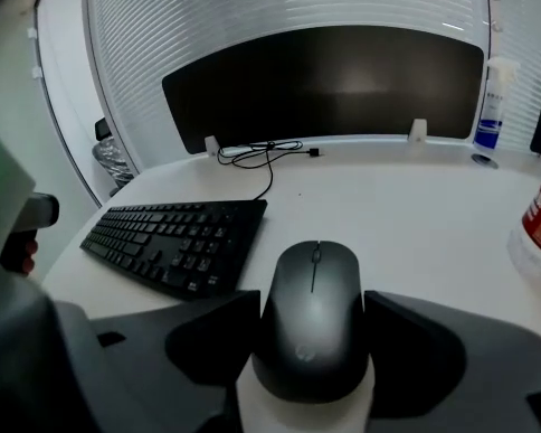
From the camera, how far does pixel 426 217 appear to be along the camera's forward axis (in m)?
0.14

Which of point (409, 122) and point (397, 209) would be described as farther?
point (409, 122)

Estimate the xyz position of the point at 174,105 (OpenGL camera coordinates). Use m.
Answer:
(-0.279, 0.299, -0.407)

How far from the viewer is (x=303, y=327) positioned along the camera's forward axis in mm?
76

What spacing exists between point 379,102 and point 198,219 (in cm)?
40.3

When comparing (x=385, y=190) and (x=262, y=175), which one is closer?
(x=385, y=190)

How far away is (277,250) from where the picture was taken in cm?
17.0

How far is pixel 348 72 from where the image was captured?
0.25 m

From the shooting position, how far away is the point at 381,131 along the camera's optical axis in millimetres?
305

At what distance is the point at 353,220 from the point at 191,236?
0.18 metres

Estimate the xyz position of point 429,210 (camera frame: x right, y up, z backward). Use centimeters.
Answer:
(18.6, 0.5, -14.4)

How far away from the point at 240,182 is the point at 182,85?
13.06 inches

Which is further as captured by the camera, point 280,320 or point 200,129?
point 200,129

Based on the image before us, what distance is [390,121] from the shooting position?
0.28 meters

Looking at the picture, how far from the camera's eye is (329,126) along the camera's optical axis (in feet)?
1.12

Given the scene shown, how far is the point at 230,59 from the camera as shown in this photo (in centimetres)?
29.6

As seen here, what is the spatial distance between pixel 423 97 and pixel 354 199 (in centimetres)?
31.4

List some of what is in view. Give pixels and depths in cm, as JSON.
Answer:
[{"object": "dark grey rounded computer mouse", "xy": [312, 306], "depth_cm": 8.2}]
